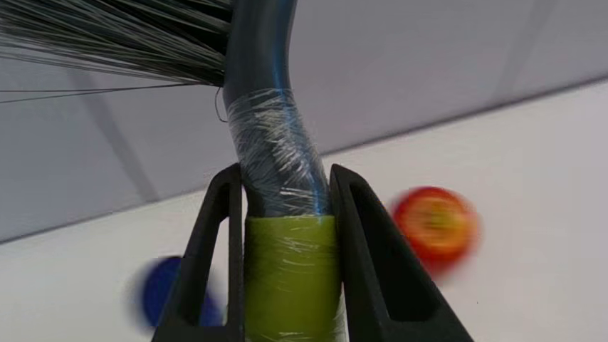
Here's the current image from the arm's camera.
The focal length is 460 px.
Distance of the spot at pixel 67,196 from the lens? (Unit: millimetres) ~453mm.
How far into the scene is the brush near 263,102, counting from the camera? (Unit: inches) ~4.5in.
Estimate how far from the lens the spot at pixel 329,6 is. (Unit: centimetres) ~37.4cm.
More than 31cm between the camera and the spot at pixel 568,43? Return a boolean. True
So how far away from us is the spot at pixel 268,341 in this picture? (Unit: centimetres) ~9.9cm.
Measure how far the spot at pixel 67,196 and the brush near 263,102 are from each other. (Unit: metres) ~0.414m.
